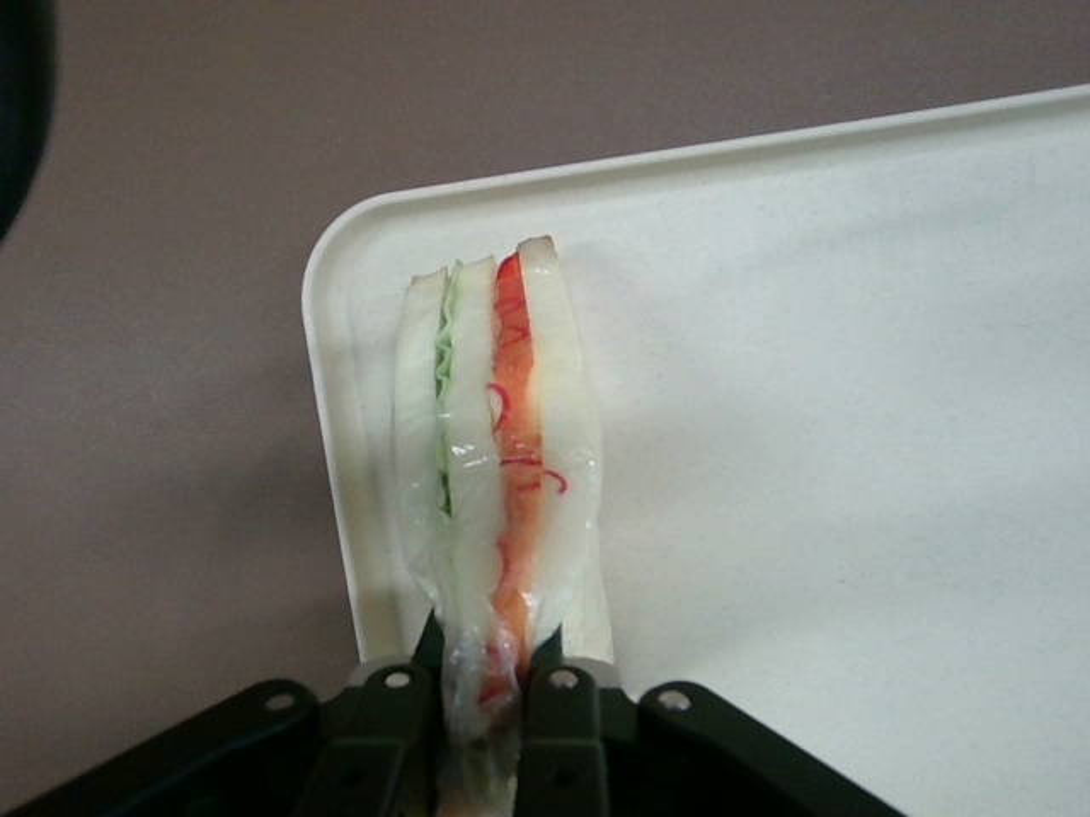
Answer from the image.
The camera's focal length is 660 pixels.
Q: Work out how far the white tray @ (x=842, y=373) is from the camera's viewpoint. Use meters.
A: 0.211
